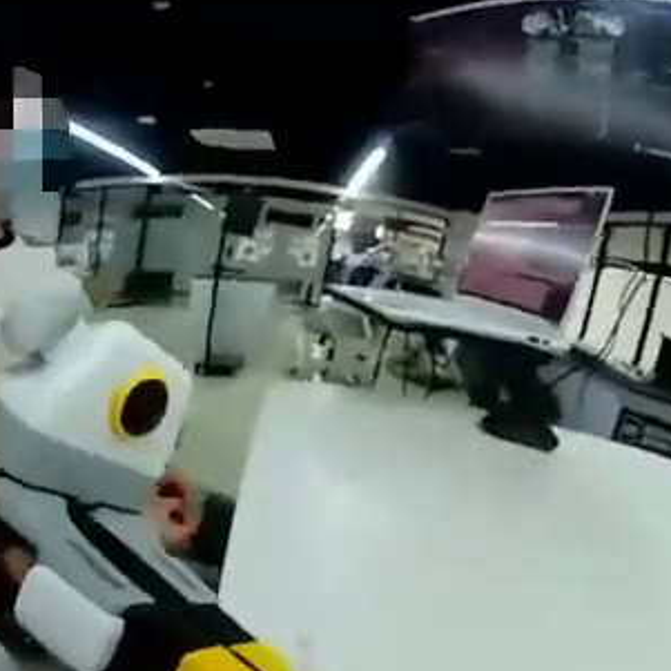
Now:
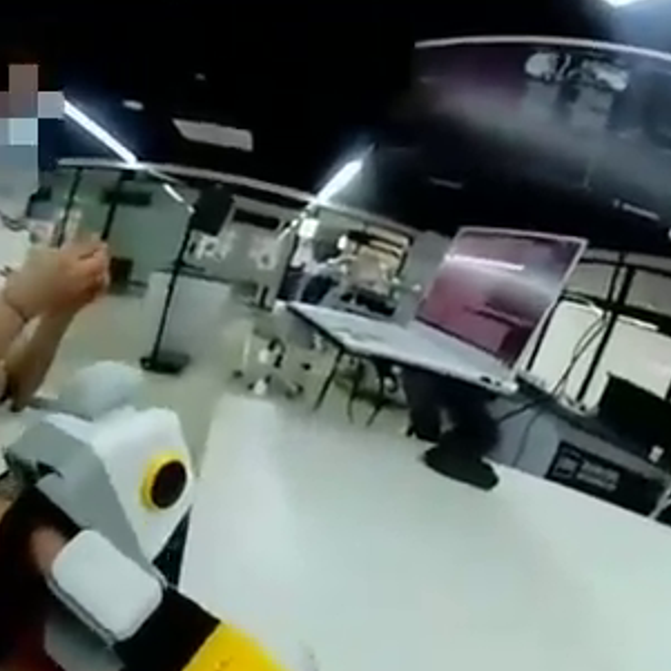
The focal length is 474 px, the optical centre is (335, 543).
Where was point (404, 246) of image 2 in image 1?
[442, 229]
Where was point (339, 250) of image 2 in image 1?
[378, 239]
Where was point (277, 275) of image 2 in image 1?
[319, 270]
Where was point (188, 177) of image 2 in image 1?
[214, 184]
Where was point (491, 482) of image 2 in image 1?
[551, 445]
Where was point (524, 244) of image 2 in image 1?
[553, 200]
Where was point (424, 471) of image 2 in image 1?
[480, 437]
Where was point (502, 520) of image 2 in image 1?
[564, 483]
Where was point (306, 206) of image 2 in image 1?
[337, 199]
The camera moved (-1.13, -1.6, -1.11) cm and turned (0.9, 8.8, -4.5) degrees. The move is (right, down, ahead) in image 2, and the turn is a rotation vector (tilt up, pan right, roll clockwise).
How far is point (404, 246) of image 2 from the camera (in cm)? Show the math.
In image 1: (442, 229)
Lens distortion: too large to triangulate
Depth ≈ 440.9 cm
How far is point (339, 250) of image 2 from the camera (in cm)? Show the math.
In image 1: (378, 239)
Lens distortion: too large to triangulate
Depth ≈ 438.7 cm
